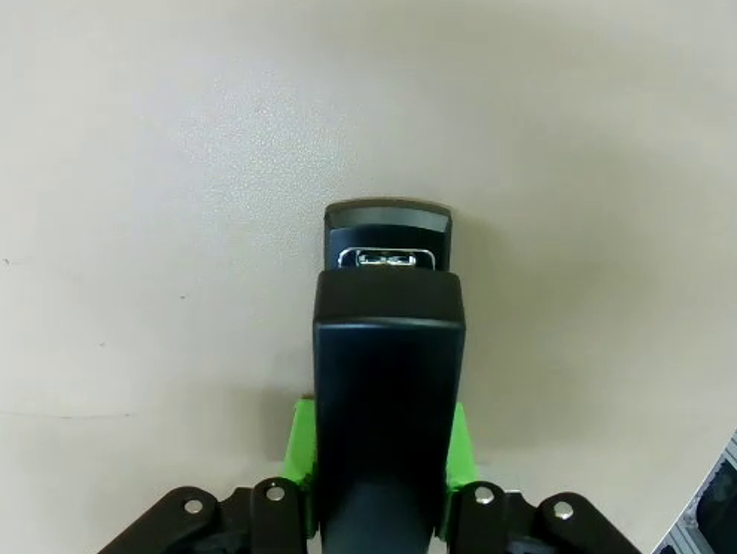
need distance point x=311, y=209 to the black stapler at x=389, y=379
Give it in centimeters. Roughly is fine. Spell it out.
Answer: Six centimetres
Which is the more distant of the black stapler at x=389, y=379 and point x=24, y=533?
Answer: Point x=24, y=533
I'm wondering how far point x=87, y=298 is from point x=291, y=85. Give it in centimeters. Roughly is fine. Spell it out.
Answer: Nine centimetres
